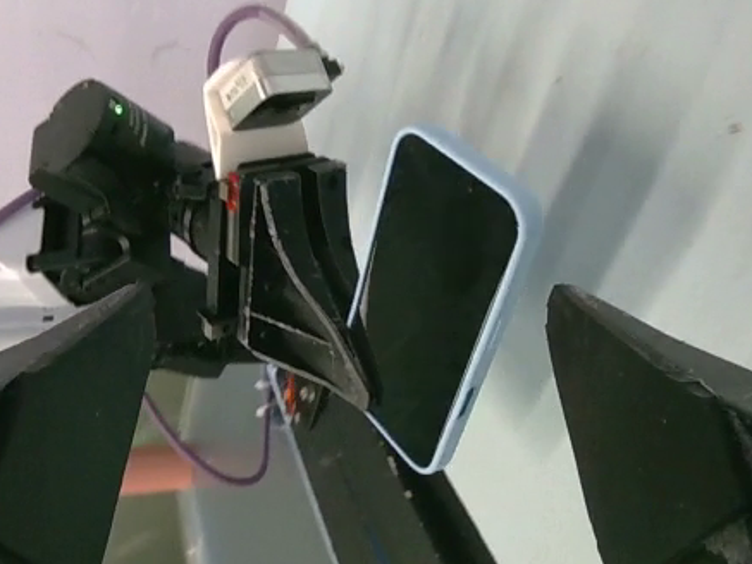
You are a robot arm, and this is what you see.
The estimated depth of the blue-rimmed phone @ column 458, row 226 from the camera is 23.8 cm.
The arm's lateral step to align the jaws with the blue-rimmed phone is 3.7 cm to the right.
